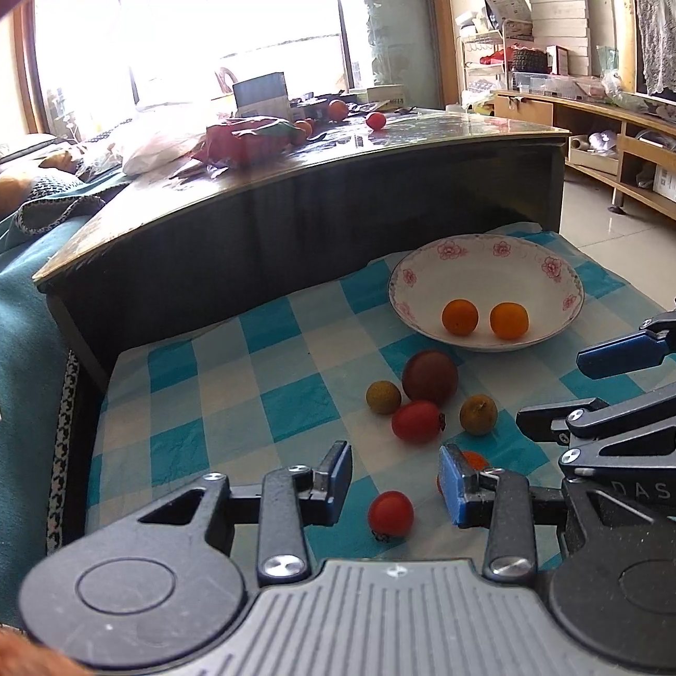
Is the red tomato at pixel (417,423) too wide for the robot's fingers, which open to 7.5cm? True or false?
Answer: false
From the box at pixel (674,186), which vertical direction in the image leads to the blue checked cloth at pixel (255,393)? Say up or down.
Answer: down
For a robot that picked up the red tomato at pixel (417,423), which way would it carry it to reach the blue checked cloth at pixel (255,393), left or right in the frame?
Answer: left
which direction does the red tomato at pixel (417,423) need to be dragged to reach the box at pixel (674,186), right or left?
Answer: right
If the robot picked up the red tomato at pixel (417,423) and carried it over to the box at pixel (674,186), would it move up or down in the image?
Answer: up
To get the red tomato at pixel (417,423) over to the box at pixel (674,186), would it have to move closer to the camera or farther from the camera?
Answer: farther
The box at pixel (674,186) is staying where it is; to get the blue checked cloth at pixel (255,393) there, must it go farther from the camera or closer to it?
Answer: farther
